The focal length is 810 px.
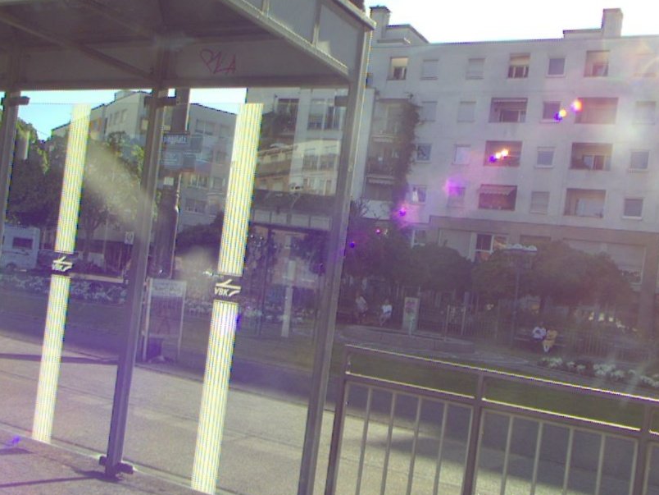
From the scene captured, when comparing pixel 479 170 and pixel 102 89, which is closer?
pixel 102 89

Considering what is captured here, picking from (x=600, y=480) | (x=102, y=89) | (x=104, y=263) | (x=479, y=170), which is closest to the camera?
(x=102, y=89)

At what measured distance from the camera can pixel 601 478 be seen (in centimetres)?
829

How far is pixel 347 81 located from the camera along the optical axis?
13.5 ft

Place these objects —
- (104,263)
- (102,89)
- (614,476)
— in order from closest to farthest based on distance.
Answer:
(102,89), (614,476), (104,263)

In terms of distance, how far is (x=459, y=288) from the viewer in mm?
47951

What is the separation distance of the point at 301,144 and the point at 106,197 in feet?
85.3

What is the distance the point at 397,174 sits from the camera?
57.0 m

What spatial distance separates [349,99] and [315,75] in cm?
32

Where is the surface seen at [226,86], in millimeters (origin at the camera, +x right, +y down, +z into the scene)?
(-569, -851, 4475)

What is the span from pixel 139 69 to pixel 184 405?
178 inches

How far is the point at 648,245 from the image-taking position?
4948 cm

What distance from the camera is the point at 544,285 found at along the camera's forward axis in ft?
128

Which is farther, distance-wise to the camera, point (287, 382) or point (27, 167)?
point (27, 167)

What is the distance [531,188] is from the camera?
53086mm

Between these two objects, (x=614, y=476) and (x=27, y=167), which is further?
(x=27, y=167)

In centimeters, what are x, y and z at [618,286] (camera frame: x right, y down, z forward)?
(1527, 206, 4358)

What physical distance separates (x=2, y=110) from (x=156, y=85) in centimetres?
132

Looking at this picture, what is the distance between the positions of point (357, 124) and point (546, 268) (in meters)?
34.4

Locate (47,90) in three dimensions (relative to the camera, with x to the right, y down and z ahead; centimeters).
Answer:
(-183, -97, 521)

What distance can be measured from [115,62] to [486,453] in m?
5.99

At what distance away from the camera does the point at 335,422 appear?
9.23 metres

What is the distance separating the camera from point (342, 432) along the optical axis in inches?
336
